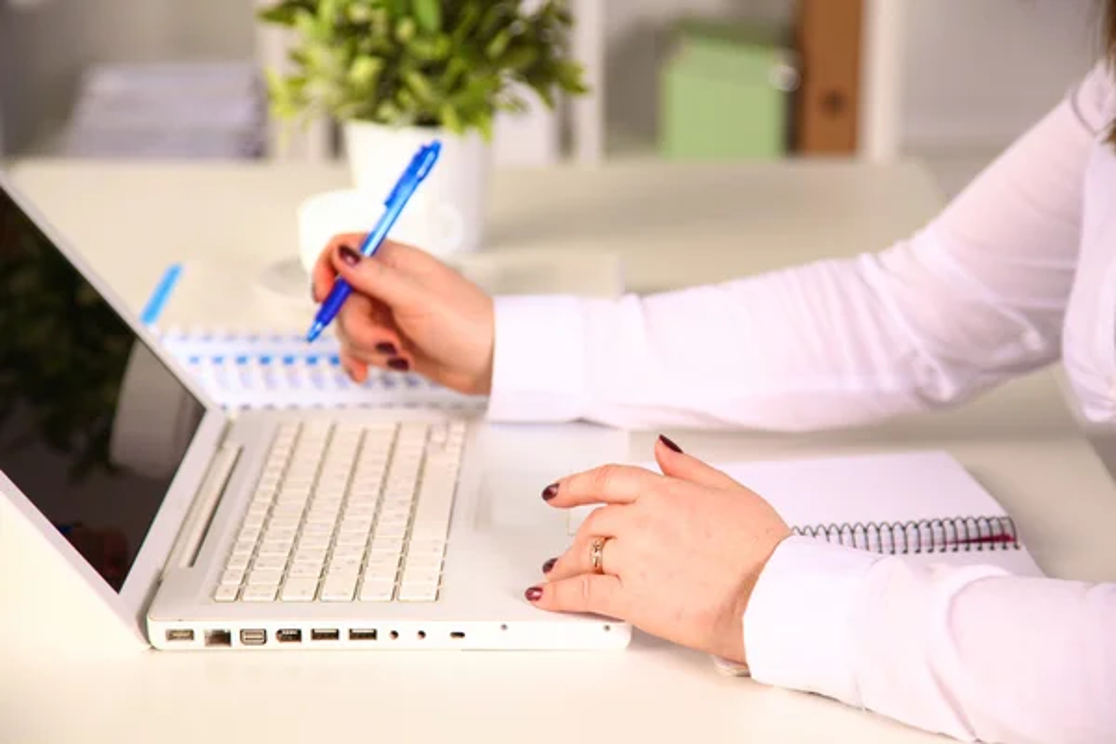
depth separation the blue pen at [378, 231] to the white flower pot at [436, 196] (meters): 0.24
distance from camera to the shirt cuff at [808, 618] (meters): 1.16
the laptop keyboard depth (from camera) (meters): 1.29
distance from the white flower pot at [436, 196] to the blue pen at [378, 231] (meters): 0.24
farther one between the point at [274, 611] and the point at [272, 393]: point at [272, 393]
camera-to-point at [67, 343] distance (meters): 1.34
